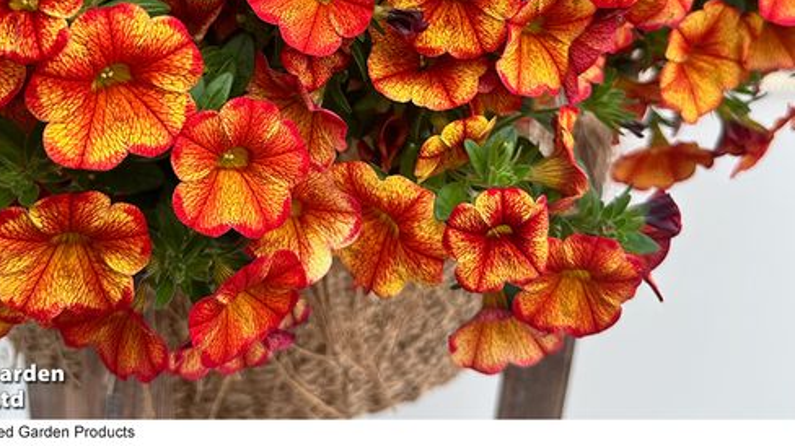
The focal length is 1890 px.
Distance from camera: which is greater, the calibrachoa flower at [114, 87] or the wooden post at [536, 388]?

the wooden post

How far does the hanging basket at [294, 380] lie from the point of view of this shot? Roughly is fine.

~461 mm

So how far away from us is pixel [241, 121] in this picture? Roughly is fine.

~354 mm

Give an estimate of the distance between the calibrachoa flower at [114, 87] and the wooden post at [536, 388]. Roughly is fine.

~218 mm

